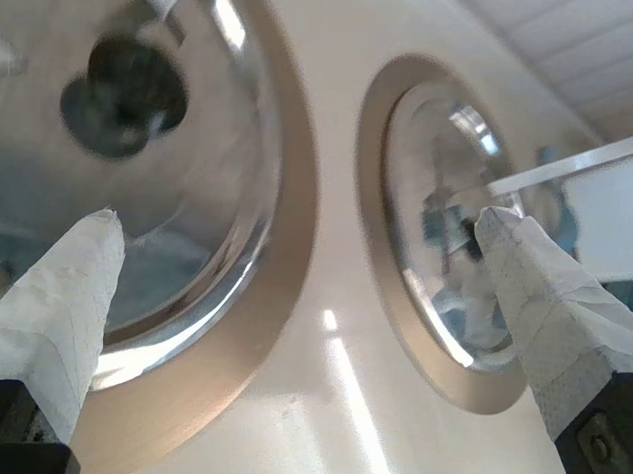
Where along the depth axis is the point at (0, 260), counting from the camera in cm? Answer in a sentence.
It's about 15.6 centimeters away.
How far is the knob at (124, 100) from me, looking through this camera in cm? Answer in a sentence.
I'd say 20.7 centimeters.
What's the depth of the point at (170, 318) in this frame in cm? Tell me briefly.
About 20.1 centimeters from the camera.
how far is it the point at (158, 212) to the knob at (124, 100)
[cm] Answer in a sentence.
My estimate is 5.4 centimeters.
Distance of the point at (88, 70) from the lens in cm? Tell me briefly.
19.9 centimeters or so.
